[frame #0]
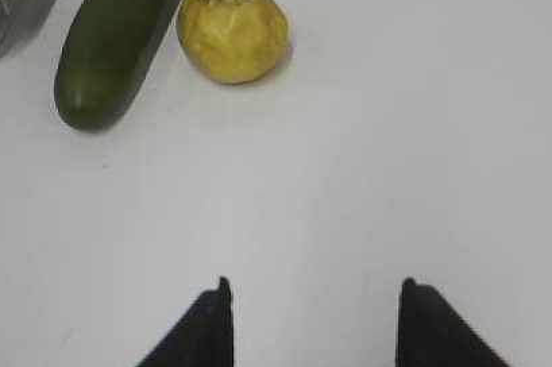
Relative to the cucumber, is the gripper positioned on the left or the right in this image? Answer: Right
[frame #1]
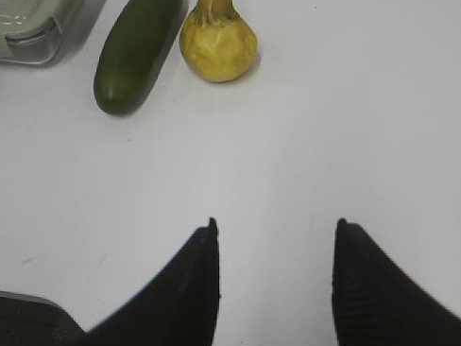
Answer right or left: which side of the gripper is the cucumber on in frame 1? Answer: Left
